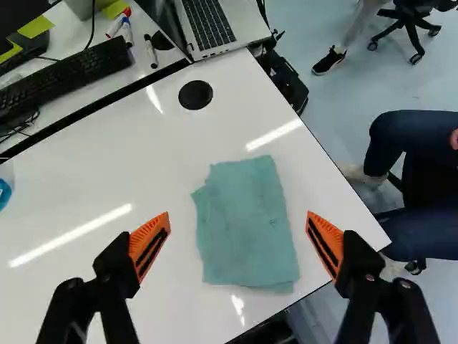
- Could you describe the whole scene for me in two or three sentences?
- A teal cloth lies spread out on a glossy white table, between two black gripper arms with orange fingertips. A keyboard, a laptop and some markers sit on the desk behind it. On the right, a seated person's dark-trousered legs are visible, with another person's foot and an office chair further back on the pale floor.
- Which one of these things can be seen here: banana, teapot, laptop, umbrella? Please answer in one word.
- Laptop
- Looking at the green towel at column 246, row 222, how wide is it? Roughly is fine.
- 18 cm
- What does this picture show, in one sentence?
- Two orange-tipped grippers are poised on either side of a teal cloth on a shiny white table in what looks like a workspace.
